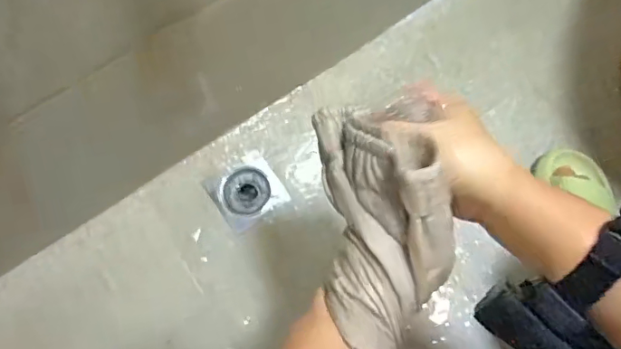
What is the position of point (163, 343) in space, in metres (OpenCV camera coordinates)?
(-0.203, 0.233, 0.711)

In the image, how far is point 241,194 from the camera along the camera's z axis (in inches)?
30.55

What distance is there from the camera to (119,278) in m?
0.744

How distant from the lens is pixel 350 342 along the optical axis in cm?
36.7

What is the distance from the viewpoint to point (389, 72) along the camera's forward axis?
82.0 centimetres

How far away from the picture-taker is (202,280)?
0.740m

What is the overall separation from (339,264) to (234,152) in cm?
44.1

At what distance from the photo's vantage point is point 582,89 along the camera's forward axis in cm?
84.0

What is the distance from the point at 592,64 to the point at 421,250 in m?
0.668

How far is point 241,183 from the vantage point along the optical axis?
0.780 meters

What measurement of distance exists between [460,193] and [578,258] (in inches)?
3.22

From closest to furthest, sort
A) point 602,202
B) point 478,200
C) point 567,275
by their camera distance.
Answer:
point 567,275, point 478,200, point 602,202

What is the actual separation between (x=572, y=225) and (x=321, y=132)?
186mm

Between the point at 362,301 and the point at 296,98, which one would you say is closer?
the point at 362,301

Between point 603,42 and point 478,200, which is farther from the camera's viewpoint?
point 603,42

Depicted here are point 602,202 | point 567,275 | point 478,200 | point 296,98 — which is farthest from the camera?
point 296,98

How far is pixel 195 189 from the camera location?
2.545ft

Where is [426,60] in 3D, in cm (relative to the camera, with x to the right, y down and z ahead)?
(18.4, -18.1, 81.5)

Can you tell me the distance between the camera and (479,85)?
0.831 metres

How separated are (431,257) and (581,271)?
0.292 ft

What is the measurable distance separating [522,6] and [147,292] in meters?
0.738

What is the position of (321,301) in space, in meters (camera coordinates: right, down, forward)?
(0.008, 0.095, 0.383)

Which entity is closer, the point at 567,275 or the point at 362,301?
the point at 567,275
